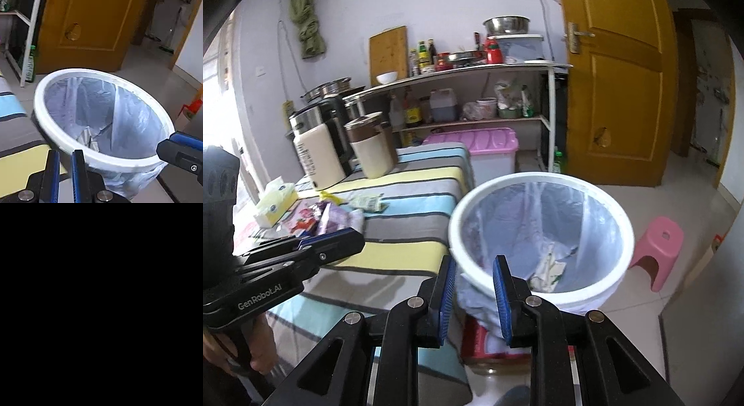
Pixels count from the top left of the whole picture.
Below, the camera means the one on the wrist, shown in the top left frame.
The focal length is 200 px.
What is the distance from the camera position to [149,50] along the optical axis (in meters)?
3.061

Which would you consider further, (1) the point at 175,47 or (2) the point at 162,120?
(1) the point at 175,47

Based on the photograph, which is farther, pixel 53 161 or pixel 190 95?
pixel 190 95

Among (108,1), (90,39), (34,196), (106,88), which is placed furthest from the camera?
(90,39)

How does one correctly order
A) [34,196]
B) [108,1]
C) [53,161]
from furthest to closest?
[108,1]
[53,161]
[34,196]

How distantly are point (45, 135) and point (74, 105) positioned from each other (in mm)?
181

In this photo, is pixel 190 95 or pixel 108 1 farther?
pixel 190 95

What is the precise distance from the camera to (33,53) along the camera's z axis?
111.1 centimetres

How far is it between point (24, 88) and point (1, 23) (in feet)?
1.695

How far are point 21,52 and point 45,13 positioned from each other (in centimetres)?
29.2

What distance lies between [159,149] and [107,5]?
135.0cm

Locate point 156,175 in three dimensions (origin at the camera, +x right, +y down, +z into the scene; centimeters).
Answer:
(7.9, 10.1, 26.2)

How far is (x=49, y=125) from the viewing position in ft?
0.813

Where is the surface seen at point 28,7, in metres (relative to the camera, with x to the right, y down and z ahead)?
(-0.414, -0.563, 1.055)

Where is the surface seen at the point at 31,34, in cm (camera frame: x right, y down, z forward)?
(-36.3, -36.0, 98.2)

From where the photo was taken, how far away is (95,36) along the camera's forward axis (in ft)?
4.674

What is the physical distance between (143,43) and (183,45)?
821 mm

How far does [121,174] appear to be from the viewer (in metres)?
0.249

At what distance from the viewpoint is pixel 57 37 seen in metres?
1.246

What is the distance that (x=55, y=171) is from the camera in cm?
9.6

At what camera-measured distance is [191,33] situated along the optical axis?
2294mm

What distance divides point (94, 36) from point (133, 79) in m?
0.611

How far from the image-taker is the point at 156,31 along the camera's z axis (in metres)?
3.260
